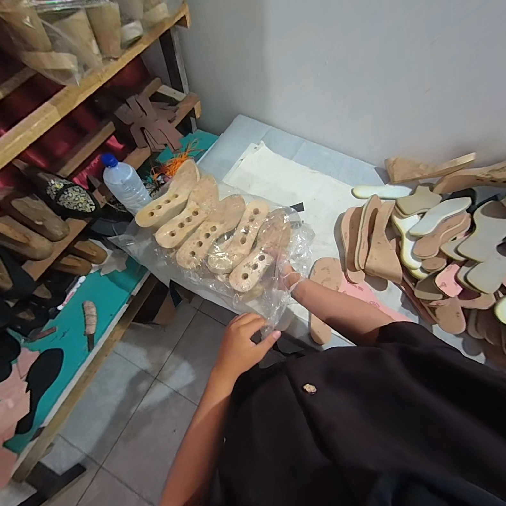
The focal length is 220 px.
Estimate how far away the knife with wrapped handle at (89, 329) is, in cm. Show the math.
Opposite edges: (86, 300), (90, 351)
Physical span ≈ 15.9 cm
Apparent span = √((90 - 86)² + (351 - 300)²) = 51 px
Distance from the camera = focal length · physical span / apparent span = 220 · 15.9 / 51 = 68.6 cm
